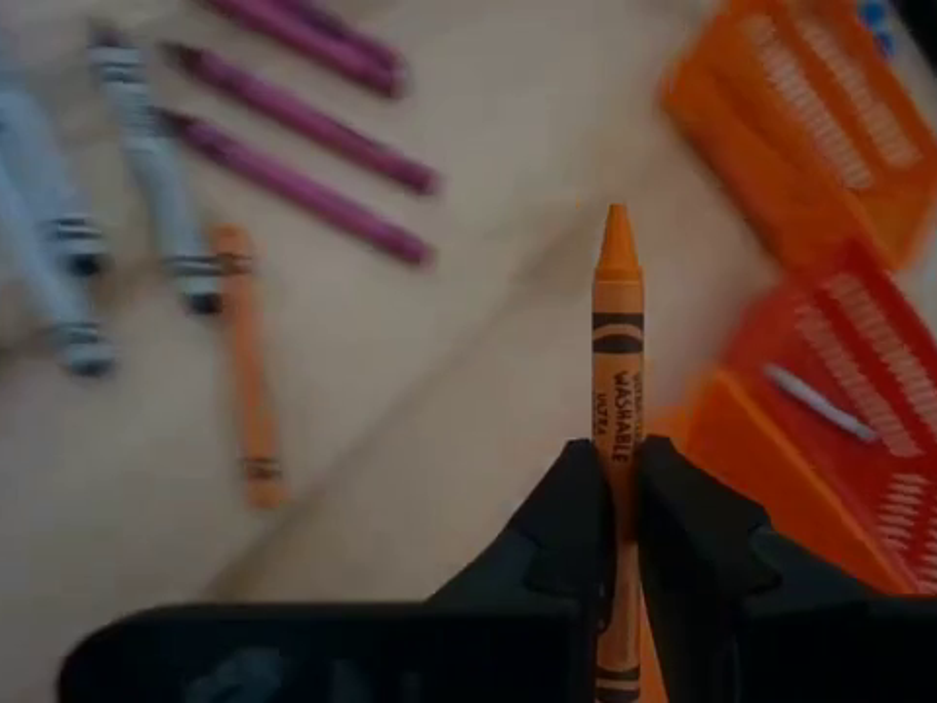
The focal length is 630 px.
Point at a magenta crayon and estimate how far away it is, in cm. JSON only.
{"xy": [229, 153], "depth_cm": 19.9}
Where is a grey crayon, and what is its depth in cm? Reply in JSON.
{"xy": [116, 57], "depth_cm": 18.6}
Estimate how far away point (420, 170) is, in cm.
23.3
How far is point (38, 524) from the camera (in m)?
0.159
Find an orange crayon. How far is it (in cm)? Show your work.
Location: (233, 245)
Opposite edges: (230, 226), (268, 506)
Apparent size = sqrt((268 - 230)^2 + (506 - 226)^2) = 283 px
True size ≈ 8.6 cm
Depth = focal length * true size / apparent size = 630 * 8.6 / 283 = 19.1 cm
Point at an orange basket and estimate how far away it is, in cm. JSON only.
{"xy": [779, 127], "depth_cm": 29.1}
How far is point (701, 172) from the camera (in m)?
0.324
